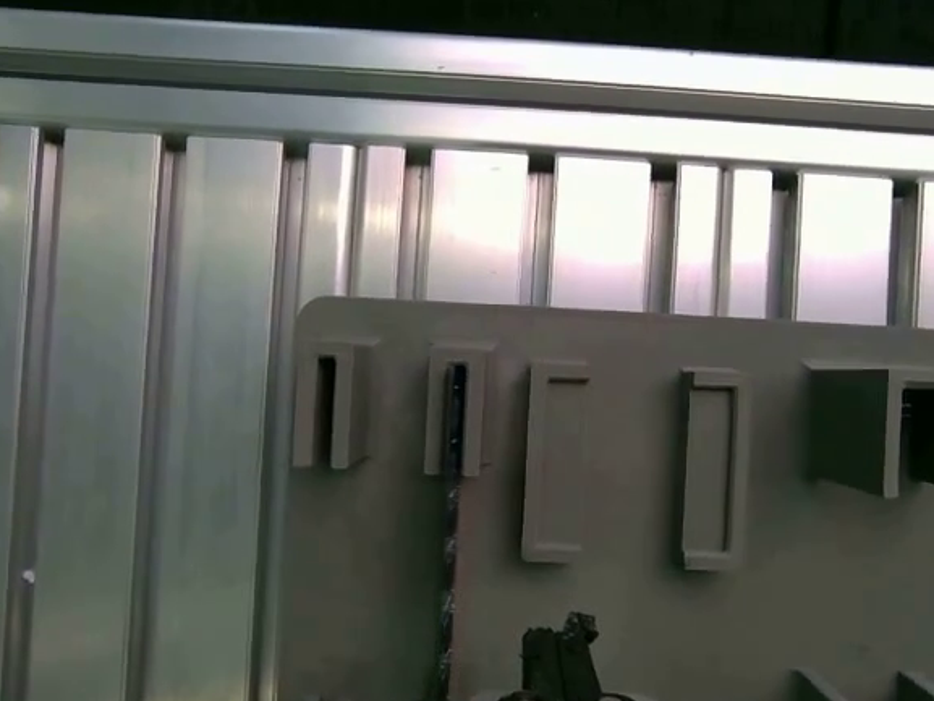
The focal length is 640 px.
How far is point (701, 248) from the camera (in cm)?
20.6
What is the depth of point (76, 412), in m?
0.200
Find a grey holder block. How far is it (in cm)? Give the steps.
Location: (717, 400)
Edges: (712, 571), (718, 370)
Size in pixels = √((718 - 712)² + (571 - 370)²) = 201 px
Actual size ≈ 5.7 cm
Depth = focal length · actual size / size in pixels = 640 · 5.7 / 201 = 18.1 cm
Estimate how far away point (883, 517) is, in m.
0.197
